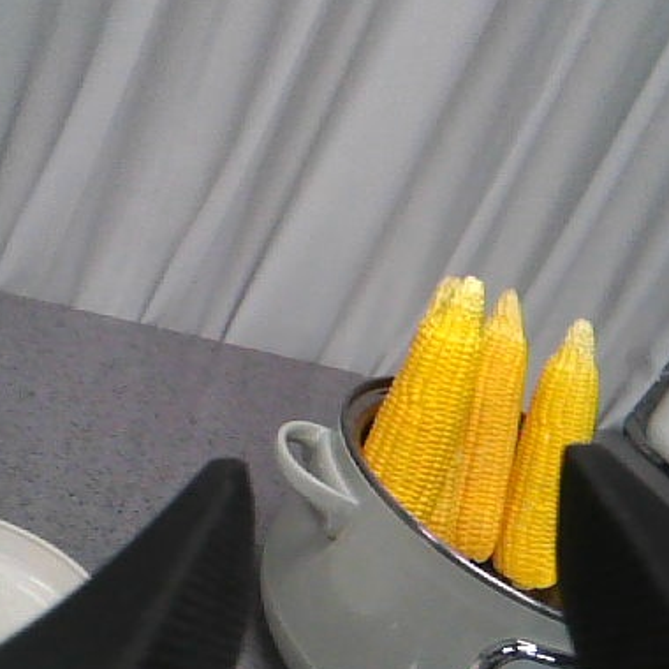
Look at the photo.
In the camera on the hand, the pot near (x=405, y=639) is how much up or down from the gripper center line (cm)? Answer: Down: 24.2 centimetres
Along the approach direction, how far is the corn near (x=419, y=423) past the fingertips (cm)? Answer: About 31.9 centimetres
How far must the end effector move forward until its tips are level with the pot near (x=405, y=639) (cm)? Answer: About 23.3 centimetres
Need the left-right offset of the pot near (x=405, y=639) wrt the fingertips. Answer in cm. Answer: Right: 0.6 centimetres
